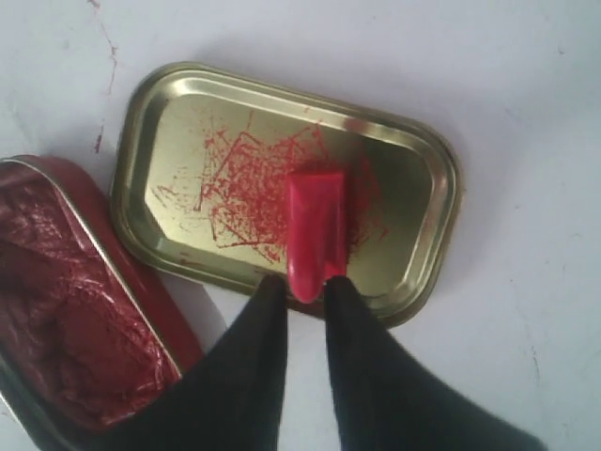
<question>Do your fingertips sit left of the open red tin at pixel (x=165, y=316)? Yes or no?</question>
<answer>no</answer>
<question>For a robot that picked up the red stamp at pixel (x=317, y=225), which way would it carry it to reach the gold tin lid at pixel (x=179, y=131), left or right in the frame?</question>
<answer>left</answer>
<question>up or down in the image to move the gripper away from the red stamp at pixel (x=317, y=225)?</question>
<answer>down</answer>
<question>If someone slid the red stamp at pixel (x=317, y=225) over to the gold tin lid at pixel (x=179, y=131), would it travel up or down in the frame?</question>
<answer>up</answer>
